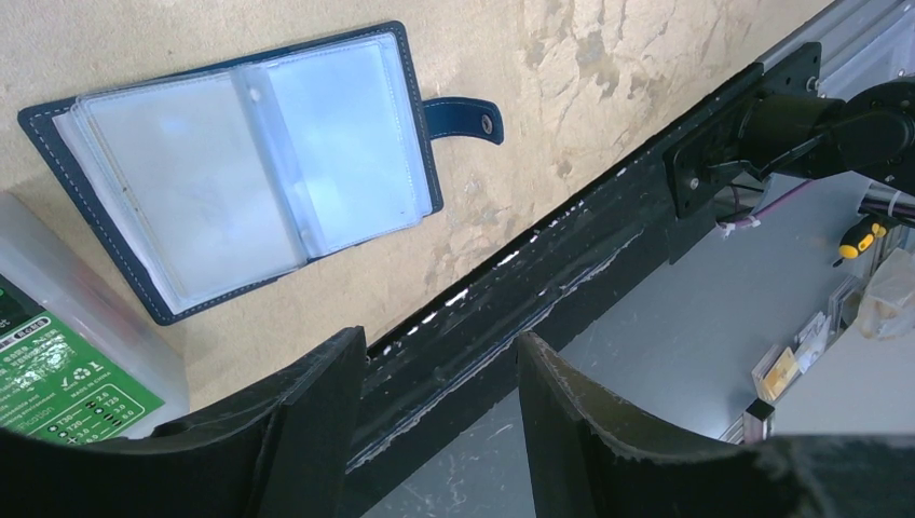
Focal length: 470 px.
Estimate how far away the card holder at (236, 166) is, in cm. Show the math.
Real size ≈ 9.9 cm
Edges: (236, 59), (316, 259)
Apparent size = sqrt((316 - 236)^2 + (259 - 59)^2) = 215 px
Depth = focal length * real size / apparent size = 470 * 9.9 / 215 = 21.6 cm
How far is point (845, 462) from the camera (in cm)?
3.2
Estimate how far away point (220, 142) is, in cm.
20.5
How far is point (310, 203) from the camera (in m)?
0.233
